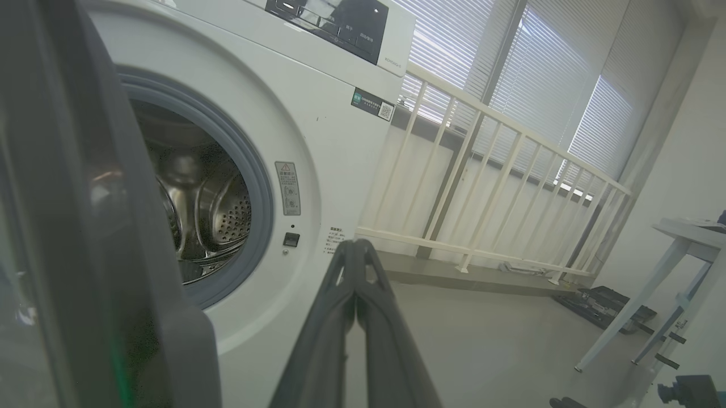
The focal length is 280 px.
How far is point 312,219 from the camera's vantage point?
1.353ft

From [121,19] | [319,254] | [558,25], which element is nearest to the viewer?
[121,19]

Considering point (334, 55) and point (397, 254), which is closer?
point (334, 55)

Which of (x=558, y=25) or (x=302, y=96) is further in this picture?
(x=558, y=25)

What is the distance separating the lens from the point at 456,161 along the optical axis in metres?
1.348

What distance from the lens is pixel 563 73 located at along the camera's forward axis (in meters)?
1.406

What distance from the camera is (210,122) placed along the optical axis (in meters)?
0.329

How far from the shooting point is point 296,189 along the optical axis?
1.284 feet

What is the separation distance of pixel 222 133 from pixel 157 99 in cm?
7.4

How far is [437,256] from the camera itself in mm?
1617

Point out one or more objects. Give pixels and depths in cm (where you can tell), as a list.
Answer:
- white railing [482, 186]: 142.7 cm
- dark case [607, 304]
- pale table [680, 238]

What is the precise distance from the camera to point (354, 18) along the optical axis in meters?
0.337

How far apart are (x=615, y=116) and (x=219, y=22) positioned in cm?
215.5

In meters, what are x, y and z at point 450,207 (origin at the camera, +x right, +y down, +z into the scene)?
(0.448, 0.058, 1.422)

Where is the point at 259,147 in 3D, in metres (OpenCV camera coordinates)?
(-0.131, -0.063, 0.357)

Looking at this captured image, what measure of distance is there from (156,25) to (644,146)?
2.535 meters

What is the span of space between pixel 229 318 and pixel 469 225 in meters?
1.342

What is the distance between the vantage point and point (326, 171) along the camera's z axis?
1.271ft
